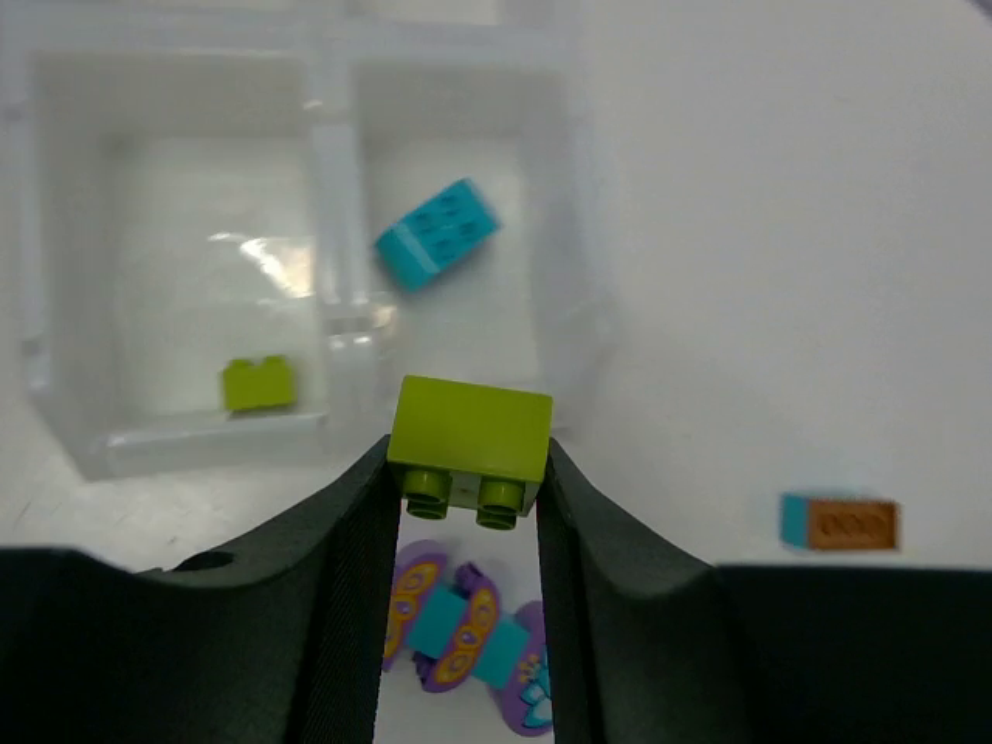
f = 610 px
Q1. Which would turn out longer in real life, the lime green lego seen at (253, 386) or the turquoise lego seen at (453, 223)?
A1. the turquoise lego

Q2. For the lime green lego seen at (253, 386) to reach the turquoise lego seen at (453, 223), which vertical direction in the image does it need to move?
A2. up

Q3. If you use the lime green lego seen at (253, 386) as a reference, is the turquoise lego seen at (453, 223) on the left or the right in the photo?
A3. right

